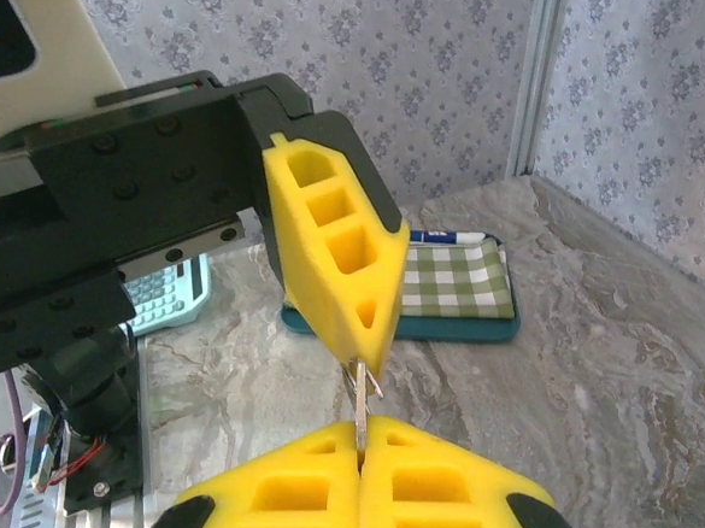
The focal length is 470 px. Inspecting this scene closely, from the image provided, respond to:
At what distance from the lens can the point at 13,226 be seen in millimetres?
126

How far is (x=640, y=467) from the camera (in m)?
0.447

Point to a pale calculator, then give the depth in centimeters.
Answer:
(166, 294), 64.6 centimeters

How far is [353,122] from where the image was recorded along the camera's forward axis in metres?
0.772

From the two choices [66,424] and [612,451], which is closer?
[612,451]

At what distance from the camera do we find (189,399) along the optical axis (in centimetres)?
53.7

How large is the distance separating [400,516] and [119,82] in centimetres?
12.7

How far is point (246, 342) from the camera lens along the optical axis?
1.969 ft

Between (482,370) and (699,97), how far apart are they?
17.73 inches

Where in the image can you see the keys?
(356, 399)

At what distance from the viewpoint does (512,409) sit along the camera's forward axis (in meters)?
0.504

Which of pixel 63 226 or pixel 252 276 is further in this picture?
pixel 252 276

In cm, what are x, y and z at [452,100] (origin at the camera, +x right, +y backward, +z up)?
(17.4, -81.6, 28.4)

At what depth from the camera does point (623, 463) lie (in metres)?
0.451

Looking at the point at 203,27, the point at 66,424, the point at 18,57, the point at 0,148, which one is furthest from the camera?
the point at 203,27

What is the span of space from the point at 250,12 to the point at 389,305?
63.8 centimetres

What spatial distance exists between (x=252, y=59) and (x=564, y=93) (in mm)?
526

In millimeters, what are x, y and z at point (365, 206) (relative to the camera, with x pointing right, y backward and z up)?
(3, -116, 14)

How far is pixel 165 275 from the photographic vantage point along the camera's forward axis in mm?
677
